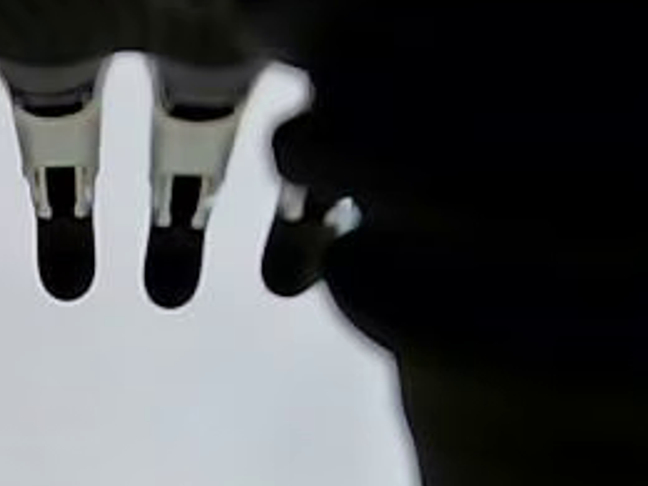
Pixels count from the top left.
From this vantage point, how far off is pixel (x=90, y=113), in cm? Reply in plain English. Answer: Roughly 12.7 centimeters from the viewpoint.
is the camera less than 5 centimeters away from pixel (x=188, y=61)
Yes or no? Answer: No
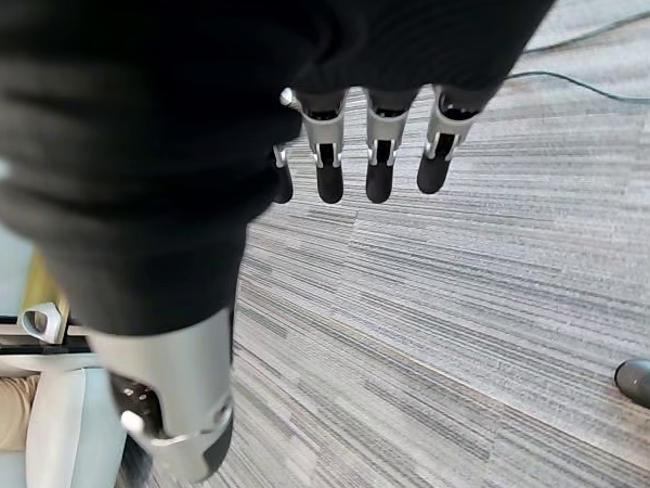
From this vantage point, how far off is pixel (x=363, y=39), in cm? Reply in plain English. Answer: Roughly 6.5 centimeters from the viewpoint.
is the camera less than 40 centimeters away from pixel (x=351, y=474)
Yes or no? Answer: No
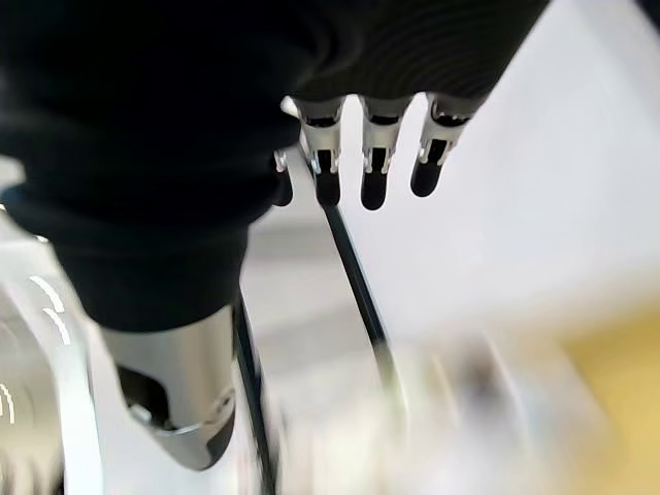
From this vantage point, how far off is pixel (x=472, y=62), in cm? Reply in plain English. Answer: Roughly 6.9 centimeters from the viewpoint.
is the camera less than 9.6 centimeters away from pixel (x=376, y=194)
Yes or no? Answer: No
